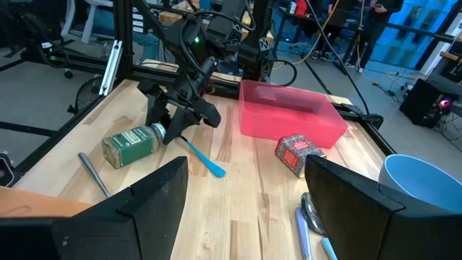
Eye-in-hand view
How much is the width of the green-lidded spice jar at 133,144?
about 53 mm
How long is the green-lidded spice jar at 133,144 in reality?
about 104 mm
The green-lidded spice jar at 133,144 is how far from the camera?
about 389 mm
